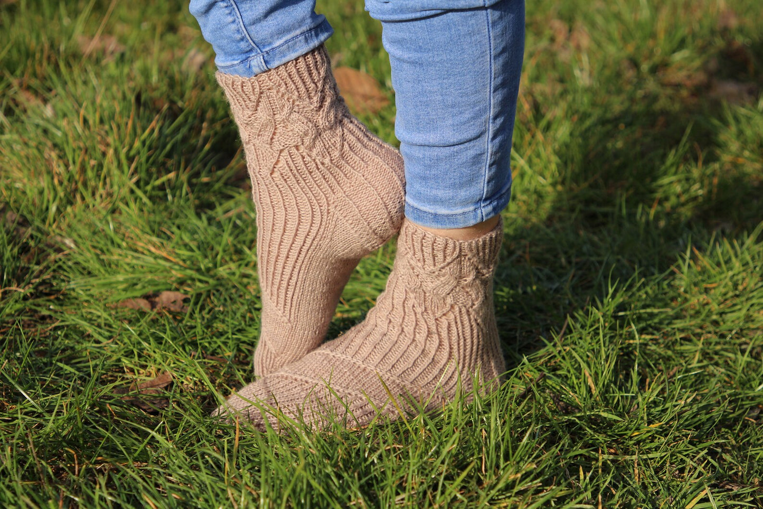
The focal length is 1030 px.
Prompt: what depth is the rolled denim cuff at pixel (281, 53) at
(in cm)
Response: 78.6 centimetres.

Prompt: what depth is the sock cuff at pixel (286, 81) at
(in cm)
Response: 80.0 centimetres.

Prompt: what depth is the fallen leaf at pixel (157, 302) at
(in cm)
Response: 106.9 centimetres.

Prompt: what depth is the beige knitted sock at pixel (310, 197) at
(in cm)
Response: 85.6 centimetres.

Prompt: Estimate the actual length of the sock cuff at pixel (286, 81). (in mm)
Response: Looks like 86 millimetres.

